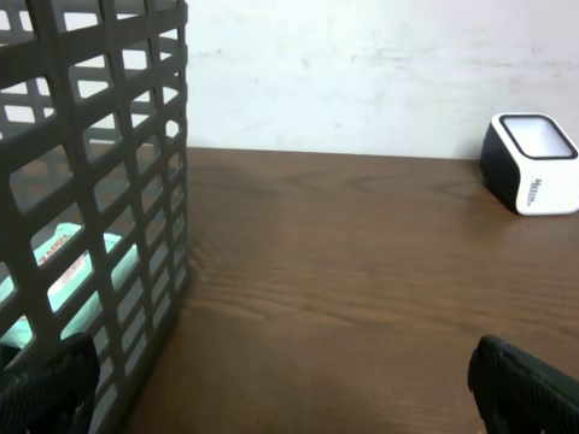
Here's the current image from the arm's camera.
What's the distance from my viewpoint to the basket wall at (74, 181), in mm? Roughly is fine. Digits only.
140

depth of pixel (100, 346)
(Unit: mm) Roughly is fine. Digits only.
190

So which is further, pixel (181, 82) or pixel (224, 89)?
pixel (224, 89)

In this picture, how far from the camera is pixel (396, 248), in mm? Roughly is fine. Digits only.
404

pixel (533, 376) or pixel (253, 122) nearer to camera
pixel (533, 376)

